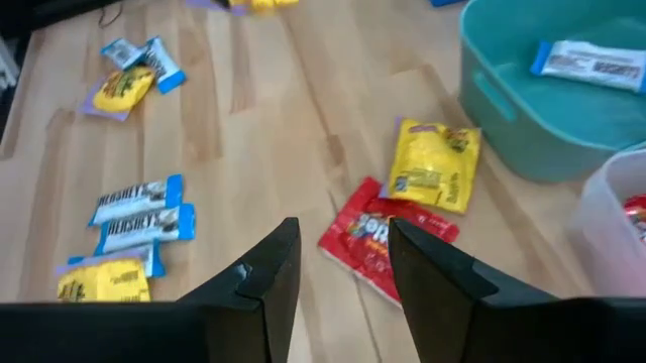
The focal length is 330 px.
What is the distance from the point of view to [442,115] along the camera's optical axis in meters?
0.294

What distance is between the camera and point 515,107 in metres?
0.203

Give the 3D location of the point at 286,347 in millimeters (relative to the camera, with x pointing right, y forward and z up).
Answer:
(-9, 81, -41)

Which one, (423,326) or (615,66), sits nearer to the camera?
(423,326)

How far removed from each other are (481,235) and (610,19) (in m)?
0.235

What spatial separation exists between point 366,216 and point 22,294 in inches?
12.37

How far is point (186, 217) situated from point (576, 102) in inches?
13.66

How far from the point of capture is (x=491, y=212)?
0.249 m

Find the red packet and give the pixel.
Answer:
[384, 242]

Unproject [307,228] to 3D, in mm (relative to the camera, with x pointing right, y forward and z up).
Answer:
(-11, 271, -40)

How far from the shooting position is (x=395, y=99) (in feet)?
1.020

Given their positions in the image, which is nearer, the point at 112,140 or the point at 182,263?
the point at 182,263

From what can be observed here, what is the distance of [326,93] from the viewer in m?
0.330

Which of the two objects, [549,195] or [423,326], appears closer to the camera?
[423,326]

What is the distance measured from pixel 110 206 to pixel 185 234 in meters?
0.084

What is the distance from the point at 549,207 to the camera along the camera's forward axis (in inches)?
9.55

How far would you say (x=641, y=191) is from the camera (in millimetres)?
219

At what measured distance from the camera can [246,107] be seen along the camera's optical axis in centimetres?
34.2
